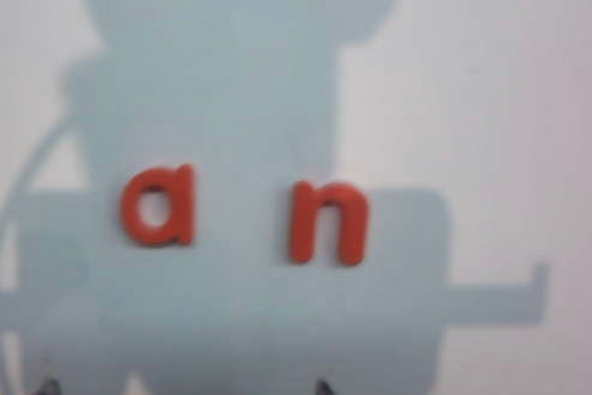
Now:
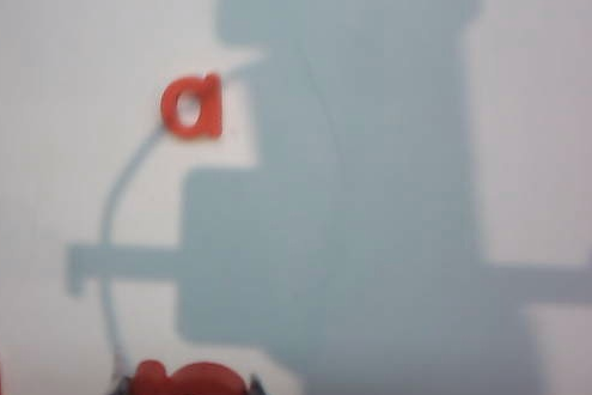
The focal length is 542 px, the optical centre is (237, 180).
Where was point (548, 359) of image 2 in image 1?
out of view
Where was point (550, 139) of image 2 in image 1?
[574, 240]
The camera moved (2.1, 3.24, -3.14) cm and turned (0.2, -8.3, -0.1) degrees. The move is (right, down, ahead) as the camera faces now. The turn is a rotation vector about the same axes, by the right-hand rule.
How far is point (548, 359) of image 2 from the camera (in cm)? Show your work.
In image 1: out of view, so can't triangulate
Estimated depth ~ 18.7 cm
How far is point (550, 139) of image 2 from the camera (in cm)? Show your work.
In image 1: (574, 240)
Lens distortion: small
Without the rotation = (574, 240) rotated by (-0.2, 8.3, 0.1) degrees = (695, 249)
Disparity in x = 695 - 550 = 145 px
Pixels from centre = 695 - 237 = 458 px
Depth = (focal length * move right - pixels from centre * move ahead) / disparity = (542 * 2.1 - 458 * (-3.14)) / 145 = (1138.2 - (-1438.12)) / 145 = 2576.32 / 145 = 17.8 cm
